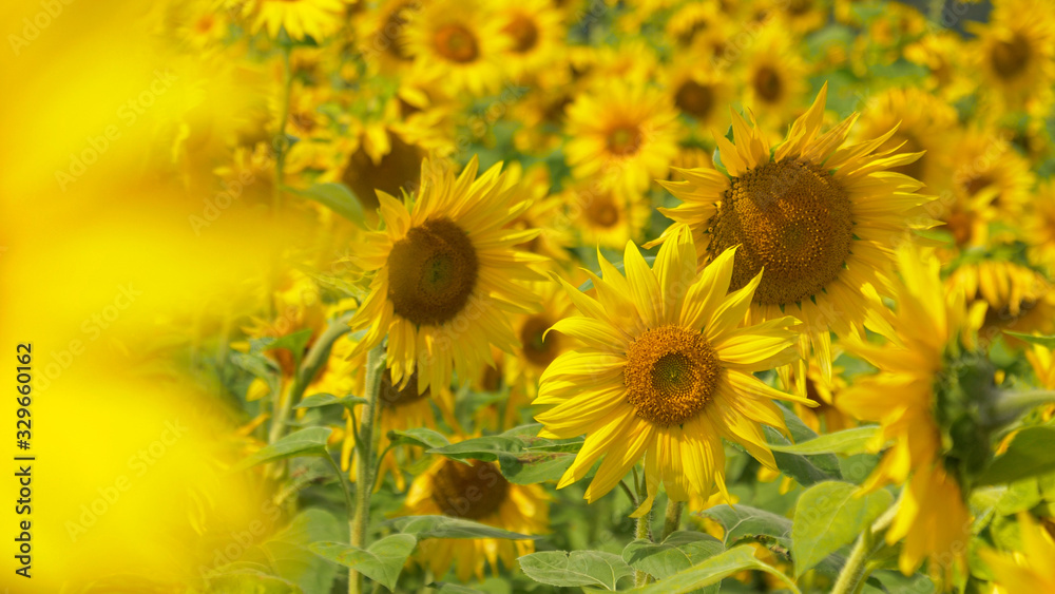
Determine whether the green leaf at [518, 454] is positioned at a distance of less than 40 cm from the camera. Format: JSON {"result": false}
What's nearer the camera in this picture, the sunflower at [915, 409] or the sunflower center disc at [784, 230]? Format: JSON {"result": "sunflower"}
Please report the distance between the lens and point [789, 254]. In centimeters, please. Format: JSON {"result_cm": 92.0}
